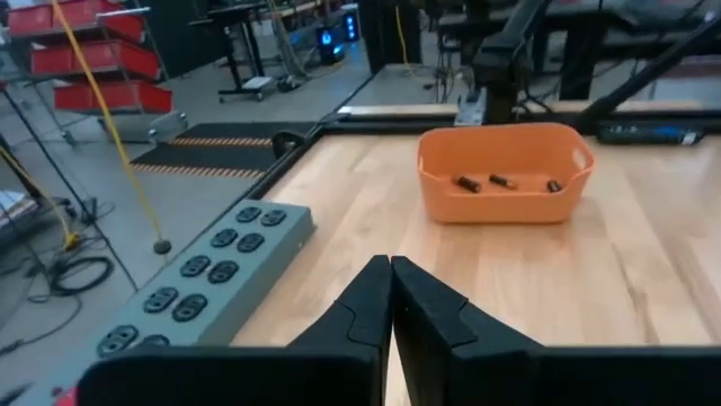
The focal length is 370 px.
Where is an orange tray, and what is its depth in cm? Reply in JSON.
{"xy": [534, 153], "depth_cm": 50.5}
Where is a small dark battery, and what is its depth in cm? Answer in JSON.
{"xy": [464, 182], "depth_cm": 52.5}
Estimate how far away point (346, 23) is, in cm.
522.8
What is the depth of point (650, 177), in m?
0.49
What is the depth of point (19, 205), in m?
2.32
